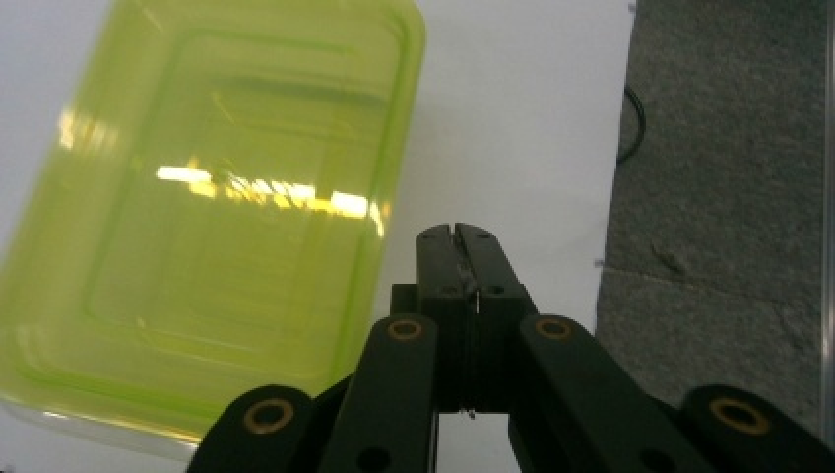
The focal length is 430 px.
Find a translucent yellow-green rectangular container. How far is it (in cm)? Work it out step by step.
Location: (217, 219)
Opposite edges: (45, 168), (384, 238)
Span in the image = √((384 − 45)² + (238 − 168)²) = 346 px
Physical span ≈ 15.8 cm
Depth = focal length × physical span ÷ span in the image = 430 × 15.8 ÷ 346 = 19.6 cm
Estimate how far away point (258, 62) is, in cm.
20.5
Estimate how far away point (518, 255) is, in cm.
17.5
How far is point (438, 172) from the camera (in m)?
0.19
